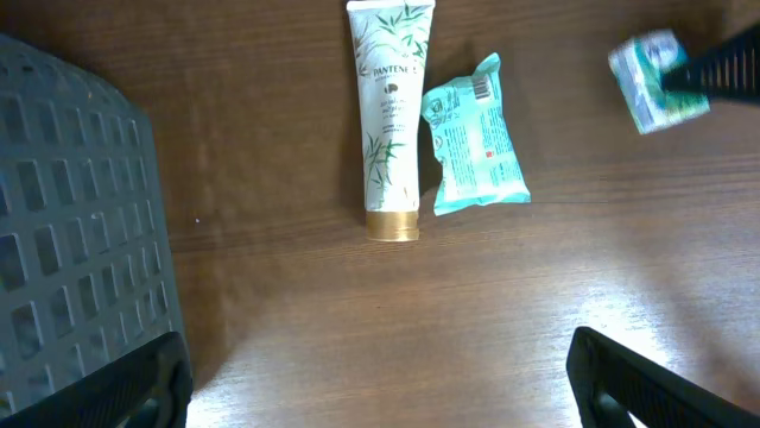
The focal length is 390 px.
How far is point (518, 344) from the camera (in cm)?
39.9
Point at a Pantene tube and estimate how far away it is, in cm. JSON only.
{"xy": [388, 21], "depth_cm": 32.8}
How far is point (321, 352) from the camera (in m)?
0.399
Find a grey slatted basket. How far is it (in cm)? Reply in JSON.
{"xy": [88, 289], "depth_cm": 24.2}
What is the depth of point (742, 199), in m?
0.376
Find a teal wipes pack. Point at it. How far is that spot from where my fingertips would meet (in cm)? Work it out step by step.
Where the fingertips would meet: at (377, 351), depth ~ 9.5 cm
Teal wipes pack: at (483, 182), depth ~ 33.4 cm
Ahead = object depth - fingertip depth = 33.4 - 9.5 = 23.9 cm
Right of the fingertips ~ 9.0 cm
Down from the fingertips ~ -6.2 cm
Distance = sqrt(ahead**2 + right**2 + down**2) = sqrt(23.9**2 + 9.0**2 + (-6.2)**2) = 26.3 cm
